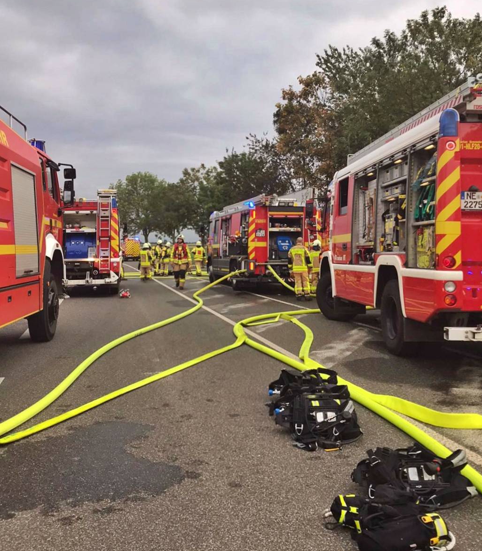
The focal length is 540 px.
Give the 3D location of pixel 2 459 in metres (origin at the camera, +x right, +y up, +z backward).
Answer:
(-1.61, -1.24, -3.62)

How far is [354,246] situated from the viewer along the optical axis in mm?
8643

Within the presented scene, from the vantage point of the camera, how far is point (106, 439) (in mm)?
3981

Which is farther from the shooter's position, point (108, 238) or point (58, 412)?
point (108, 238)

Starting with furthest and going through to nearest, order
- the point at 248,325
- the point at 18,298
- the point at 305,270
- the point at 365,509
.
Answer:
the point at 305,270 > the point at 248,325 > the point at 18,298 > the point at 365,509

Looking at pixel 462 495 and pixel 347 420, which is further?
pixel 347 420

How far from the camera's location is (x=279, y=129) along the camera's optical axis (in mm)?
33692

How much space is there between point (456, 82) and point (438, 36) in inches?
107

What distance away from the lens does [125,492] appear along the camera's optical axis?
122 inches

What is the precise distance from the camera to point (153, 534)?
2627 millimetres

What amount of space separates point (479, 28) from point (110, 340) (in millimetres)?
22336

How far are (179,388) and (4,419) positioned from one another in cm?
167

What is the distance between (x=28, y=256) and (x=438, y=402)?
5.05 m

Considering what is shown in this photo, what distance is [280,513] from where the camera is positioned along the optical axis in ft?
9.32

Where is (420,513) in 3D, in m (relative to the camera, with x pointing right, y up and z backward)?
(0.89, -1.17, -2.66)

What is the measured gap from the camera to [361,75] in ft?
93.3

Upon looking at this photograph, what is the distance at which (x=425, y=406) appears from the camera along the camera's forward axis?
4750mm

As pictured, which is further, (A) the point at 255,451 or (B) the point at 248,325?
(B) the point at 248,325

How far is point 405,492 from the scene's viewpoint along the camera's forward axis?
2.80 m

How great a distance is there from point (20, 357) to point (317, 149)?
2524 centimetres

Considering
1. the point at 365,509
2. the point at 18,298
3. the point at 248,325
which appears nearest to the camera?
the point at 365,509

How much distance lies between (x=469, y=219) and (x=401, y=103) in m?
19.0

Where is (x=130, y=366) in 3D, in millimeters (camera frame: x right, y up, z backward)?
(-1323, -1087, -6407)
